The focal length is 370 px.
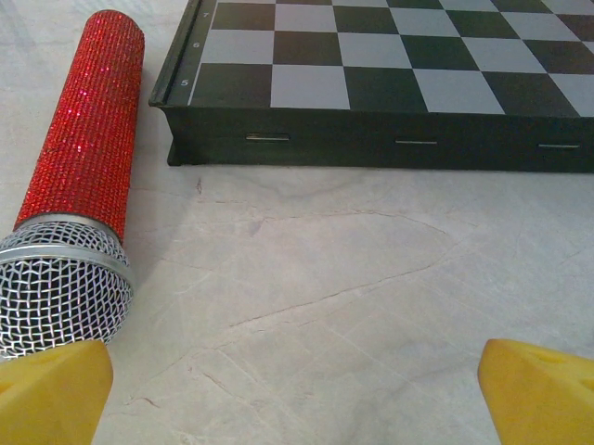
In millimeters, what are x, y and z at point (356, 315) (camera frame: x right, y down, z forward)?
(28, 40, 159)

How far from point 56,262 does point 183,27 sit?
0.563 ft

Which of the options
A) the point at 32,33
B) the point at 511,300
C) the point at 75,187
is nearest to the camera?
the point at 75,187

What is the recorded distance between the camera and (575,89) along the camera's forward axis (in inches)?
7.95

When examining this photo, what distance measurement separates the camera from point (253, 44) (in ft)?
0.712

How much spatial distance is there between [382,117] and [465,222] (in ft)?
0.233

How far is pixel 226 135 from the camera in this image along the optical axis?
7.58 inches

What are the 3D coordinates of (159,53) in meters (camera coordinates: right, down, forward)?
(-0.103, -0.133, 0.282)

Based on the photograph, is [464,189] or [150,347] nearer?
[150,347]

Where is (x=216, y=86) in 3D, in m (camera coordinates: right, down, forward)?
(-0.039, -0.072, 0.190)

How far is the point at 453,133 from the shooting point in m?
0.191

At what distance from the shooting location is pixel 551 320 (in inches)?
6.33

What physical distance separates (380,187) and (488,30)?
140 millimetres

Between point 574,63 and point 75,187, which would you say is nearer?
point 75,187

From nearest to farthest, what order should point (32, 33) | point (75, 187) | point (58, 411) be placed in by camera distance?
point (58, 411) → point (75, 187) → point (32, 33)

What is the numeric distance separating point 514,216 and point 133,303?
198 millimetres

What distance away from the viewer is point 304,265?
6.82 inches

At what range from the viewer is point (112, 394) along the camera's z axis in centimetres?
13.6

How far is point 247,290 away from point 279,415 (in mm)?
53

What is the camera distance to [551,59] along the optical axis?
22.0 cm

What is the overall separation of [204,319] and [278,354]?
3.5cm

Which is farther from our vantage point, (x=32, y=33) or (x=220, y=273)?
(x=32, y=33)

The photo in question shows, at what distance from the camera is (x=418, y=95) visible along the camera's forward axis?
7.53 inches
